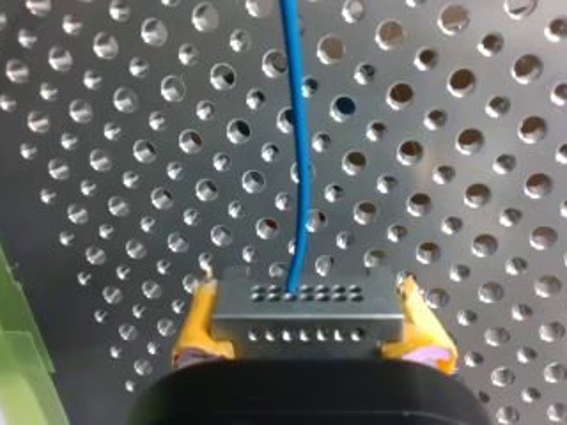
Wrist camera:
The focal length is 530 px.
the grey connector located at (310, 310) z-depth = 11.5 cm
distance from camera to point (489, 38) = 17.3 cm
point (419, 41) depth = 17.5 cm
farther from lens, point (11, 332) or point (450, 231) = point (11, 332)
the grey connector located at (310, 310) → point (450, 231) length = 10.1 cm
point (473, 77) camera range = 17.6 cm
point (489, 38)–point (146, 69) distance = 12.0 cm
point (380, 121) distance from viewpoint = 18.7 cm
